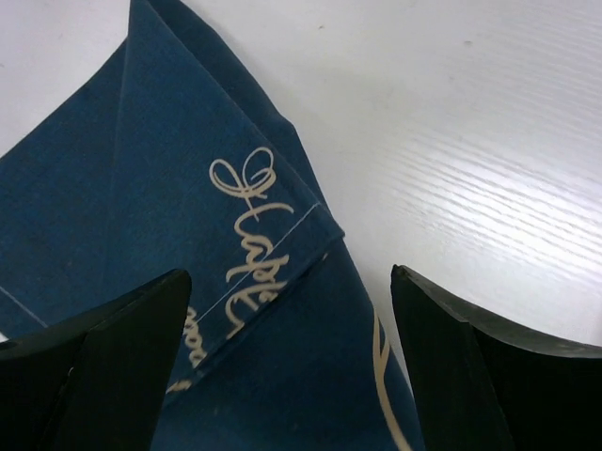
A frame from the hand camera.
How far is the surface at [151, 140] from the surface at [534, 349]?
Approx. 19.4 centimeters.
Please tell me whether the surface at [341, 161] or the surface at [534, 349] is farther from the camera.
The surface at [341, 161].
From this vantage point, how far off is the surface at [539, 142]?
Approx. 18.4 centimeters.
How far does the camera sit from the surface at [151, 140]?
Approx. 19.9 centimeters.
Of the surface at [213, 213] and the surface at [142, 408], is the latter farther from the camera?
No.
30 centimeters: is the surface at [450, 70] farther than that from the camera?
No.
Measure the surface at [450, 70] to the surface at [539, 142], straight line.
Approx. 5.9 centimeters.
